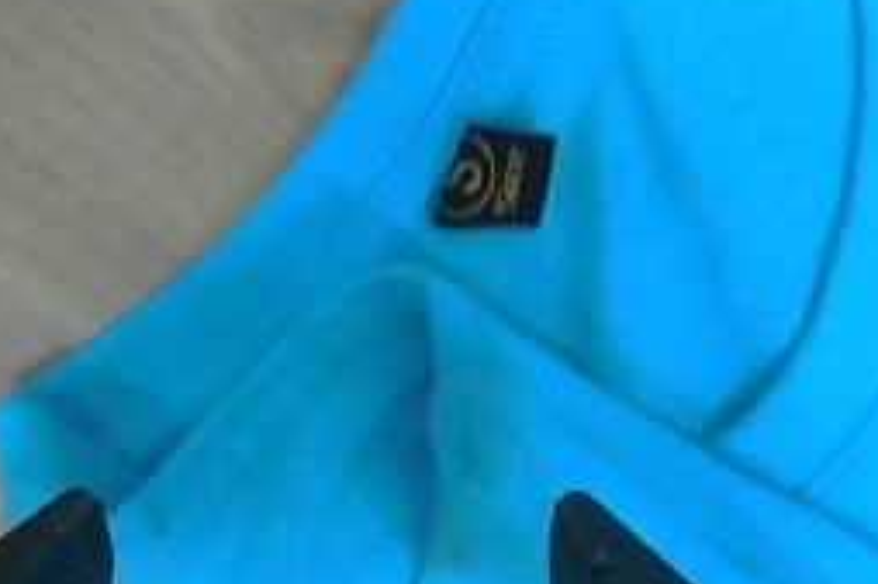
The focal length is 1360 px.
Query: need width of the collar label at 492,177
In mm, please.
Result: 16 mm.
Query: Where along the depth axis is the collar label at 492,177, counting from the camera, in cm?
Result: 20.7 cm.
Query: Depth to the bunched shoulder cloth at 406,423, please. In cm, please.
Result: 21.9 cm.
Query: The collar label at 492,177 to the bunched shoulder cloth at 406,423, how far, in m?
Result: 0.042 m.
